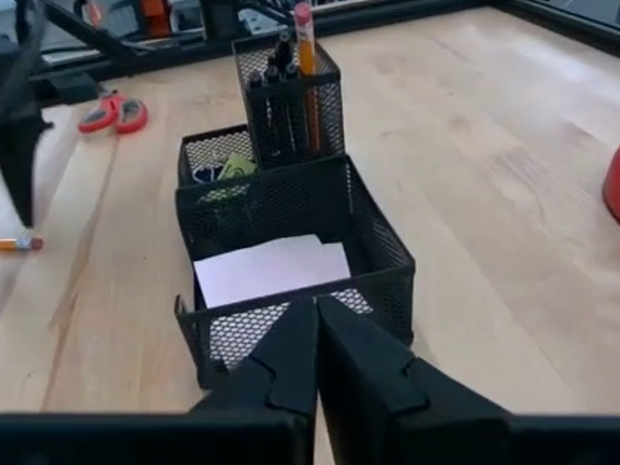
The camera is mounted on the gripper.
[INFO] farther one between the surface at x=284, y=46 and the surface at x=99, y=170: surface at x=99, y=170
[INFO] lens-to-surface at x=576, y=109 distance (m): 0.401
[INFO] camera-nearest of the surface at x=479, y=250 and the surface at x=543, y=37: surface at x=479, y=250
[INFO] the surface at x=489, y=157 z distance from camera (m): 0.359
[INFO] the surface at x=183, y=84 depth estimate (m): 0.558
